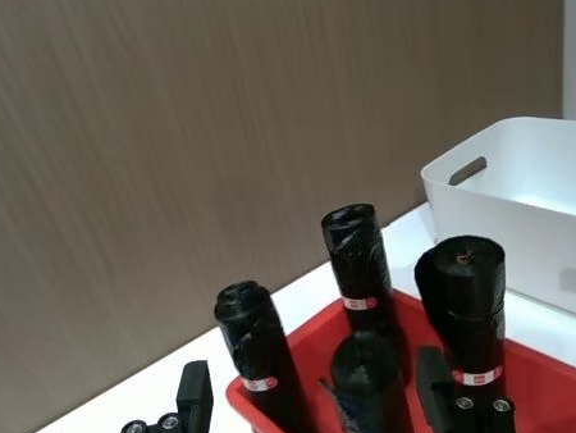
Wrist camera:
- At what distance from the camera does the white box at pixel (x=547, y=192) appear? Use a full sentence.
- As far as I can tell, the white box at pixel (x=547, y=192) is 25.4 in from the camera.
- Say which is more distant from the camera: the surface at (x=287, y=138) or the surface at (x=488, y=300). Use a full sentence.
- In this photo, of the surface at (x=287, y=138) and the surface at (x=488, y=300), the more distant one is the surface at (x=287, y=138).
- Say the depth of the surface at (x=51, y=33). Use a full sentence.
- The depth of the surface at (x=51, y=33) is 16.8 in.
- Camera distance of the surface at (x=236, y=13)? Use a full sentence.
- The surface at (x=236, y=13) appears at a camera distance of 19.9 in.
- For the surface at (x=156, y=67) and the surface at (x=434, y=173), which is farther from the camera? Use a full sentence.
- In terms of distance to the camera, between the surface at (x=156, y=67) and the surface at (x=434, y=173) the larger belongs to the surface at (x=434, y=173).
